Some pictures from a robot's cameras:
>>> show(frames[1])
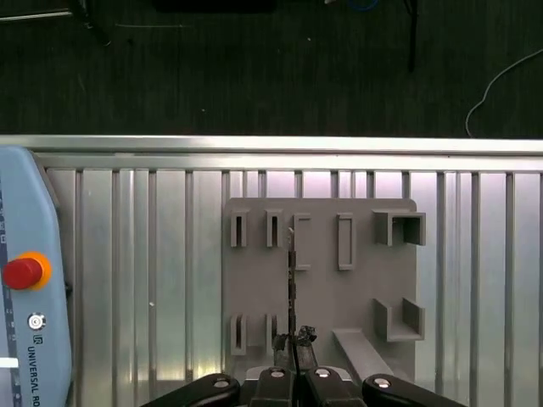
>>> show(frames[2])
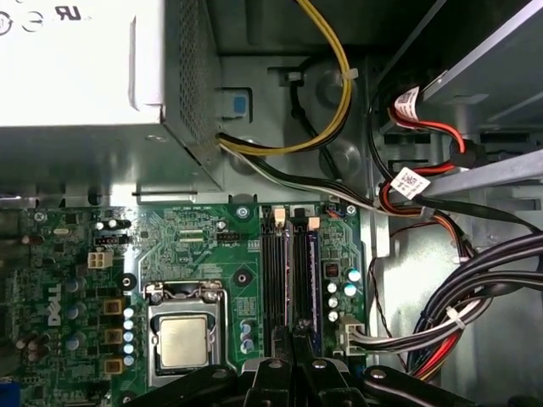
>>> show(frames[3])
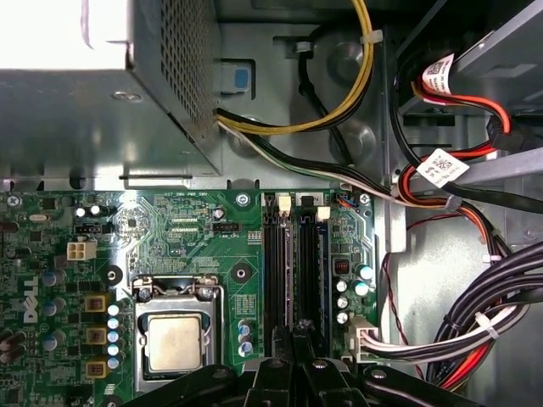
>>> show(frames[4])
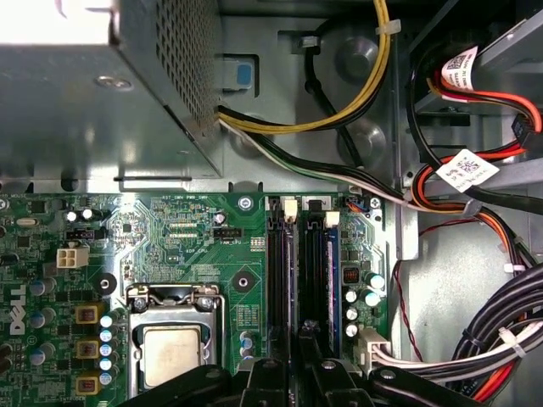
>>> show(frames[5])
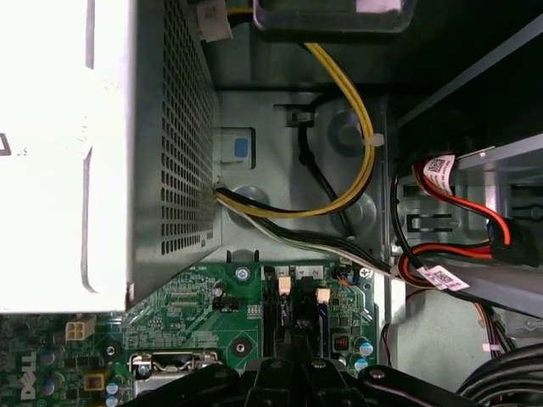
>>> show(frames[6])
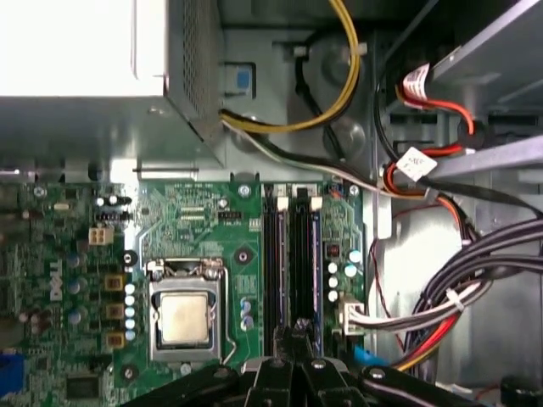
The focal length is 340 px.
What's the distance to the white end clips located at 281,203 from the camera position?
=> Roughly 20.2 cm
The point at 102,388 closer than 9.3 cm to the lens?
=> No
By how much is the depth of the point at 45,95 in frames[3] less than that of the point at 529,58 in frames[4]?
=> 6.1 cm
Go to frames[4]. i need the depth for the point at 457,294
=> Roughly 20.7 cm
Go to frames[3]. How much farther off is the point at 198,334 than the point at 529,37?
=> Roughly 7.0 cm
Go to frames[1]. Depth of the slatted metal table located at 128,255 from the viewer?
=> Roughly 36.2 cm
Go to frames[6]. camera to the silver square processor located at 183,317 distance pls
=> Roughly 21.4 cm
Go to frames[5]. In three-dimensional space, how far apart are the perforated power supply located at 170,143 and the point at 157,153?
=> Roughly 1.3 cm
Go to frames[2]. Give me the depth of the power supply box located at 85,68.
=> Roughly 8.3 cm
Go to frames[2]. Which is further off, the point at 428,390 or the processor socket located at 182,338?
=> The processor socket located at 182,338
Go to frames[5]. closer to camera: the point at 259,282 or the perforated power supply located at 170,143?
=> The perforated power supply located at 170,143
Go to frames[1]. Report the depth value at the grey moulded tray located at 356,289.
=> Roughly 36.3 cm
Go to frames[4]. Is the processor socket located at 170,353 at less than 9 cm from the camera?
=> No
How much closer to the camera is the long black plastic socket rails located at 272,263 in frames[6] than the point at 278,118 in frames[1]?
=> 97.2 cm
